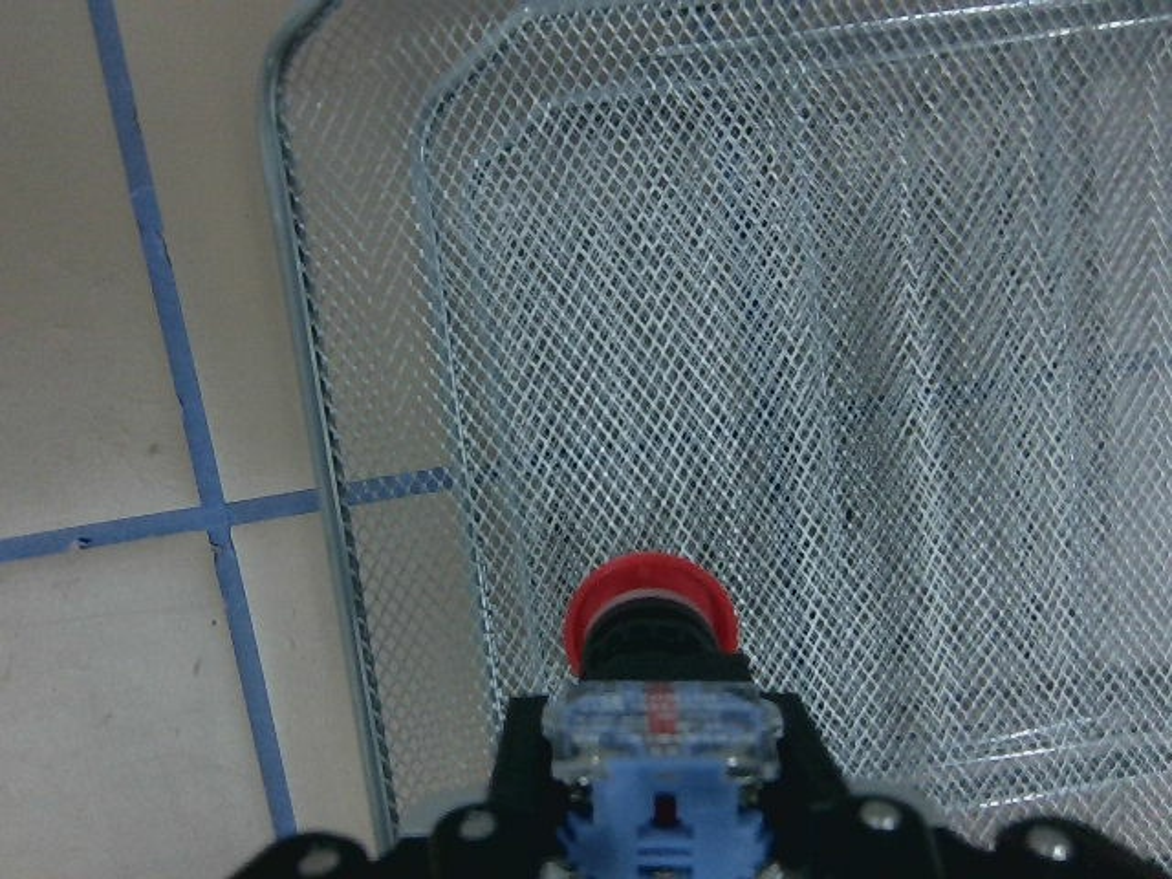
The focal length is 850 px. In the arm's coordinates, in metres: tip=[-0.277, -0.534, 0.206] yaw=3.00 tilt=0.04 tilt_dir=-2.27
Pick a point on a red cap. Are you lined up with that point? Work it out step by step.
Red cap: pixel (641, 575)
Spot straight below the gripper: (653, 752)
Error right in the image ≈ 0.001 m
Error up in the image ≈ 0.024 m
Image right, in the arm's axes = (cos(yaw), sin(yaw)) = (cos(3.00), sin(3.00)) = (-0.990, 0.141)
Image up, in the arm's axes = (-sin(yaw), cos(yaw)) = (-0.141, -0.990)
Move = error right × image right + error up × image up = 0.001 × (-0.990, 0.141) + 0.024 × (-0.141, -0.990) = (-0.004, -0.024) m
New position = tip + move = (-0.277, -0.534) + (-0.004, -0.024) = (-0.281, -0.558) m
Distance to move = √((-0.004)² + (-0.024)²) = 0.024 m
Lined up (within 0.02 m)? 0.024 ≥ 0.02, so no
